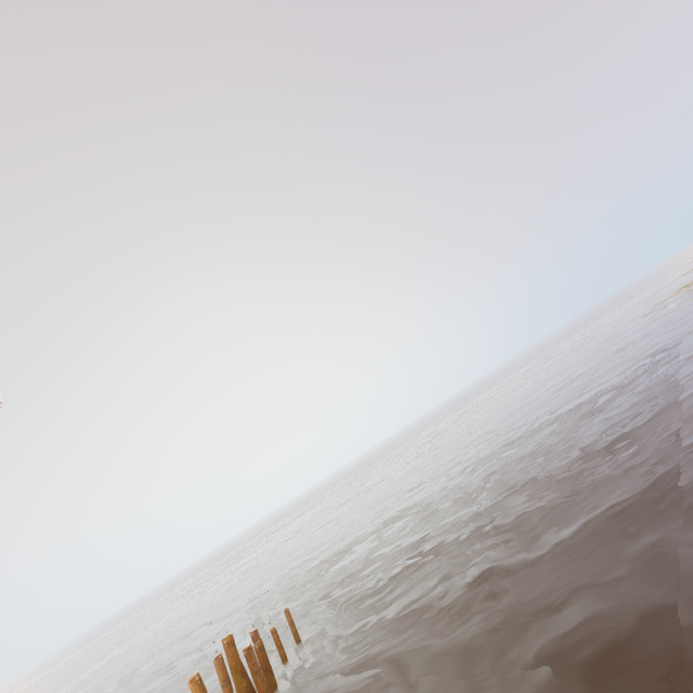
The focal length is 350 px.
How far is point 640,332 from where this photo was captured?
3566 cm

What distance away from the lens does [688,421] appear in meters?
11.8

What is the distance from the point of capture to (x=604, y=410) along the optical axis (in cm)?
1841

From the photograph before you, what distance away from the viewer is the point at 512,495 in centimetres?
1504

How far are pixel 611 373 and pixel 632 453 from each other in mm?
17433

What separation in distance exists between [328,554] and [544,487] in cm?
1821

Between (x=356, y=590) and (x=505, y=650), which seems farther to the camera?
(x=356, y=590)

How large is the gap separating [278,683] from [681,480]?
13887mm

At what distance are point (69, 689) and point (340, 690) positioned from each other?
190ft

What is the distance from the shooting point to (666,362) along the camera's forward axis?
2002 cm

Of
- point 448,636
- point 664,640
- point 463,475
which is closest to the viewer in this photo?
point 664,640

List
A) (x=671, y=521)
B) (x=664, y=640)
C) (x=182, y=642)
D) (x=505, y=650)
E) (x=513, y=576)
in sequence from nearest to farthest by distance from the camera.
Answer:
(x=664, y=640) → (x=505, y=650) → (x=671, y=521) → (x=513, y=576) → (x=182, y=642)

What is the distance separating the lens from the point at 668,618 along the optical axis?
5.77m

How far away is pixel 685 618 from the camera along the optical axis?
5602 millimetres

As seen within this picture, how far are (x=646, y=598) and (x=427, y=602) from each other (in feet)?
21.1

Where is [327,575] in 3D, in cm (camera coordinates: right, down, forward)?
(-114, 1376, 2081)

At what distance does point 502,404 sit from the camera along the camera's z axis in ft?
164

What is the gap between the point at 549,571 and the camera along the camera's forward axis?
8.77 m

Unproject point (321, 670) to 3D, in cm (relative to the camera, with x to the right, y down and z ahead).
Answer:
(-80, 1021, 1091)

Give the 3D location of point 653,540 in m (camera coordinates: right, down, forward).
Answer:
(6.74, 4.27, 7.61)

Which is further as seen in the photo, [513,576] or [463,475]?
[463,475]

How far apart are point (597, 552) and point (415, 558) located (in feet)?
27.7

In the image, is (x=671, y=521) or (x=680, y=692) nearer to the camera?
(x=680, y=692)
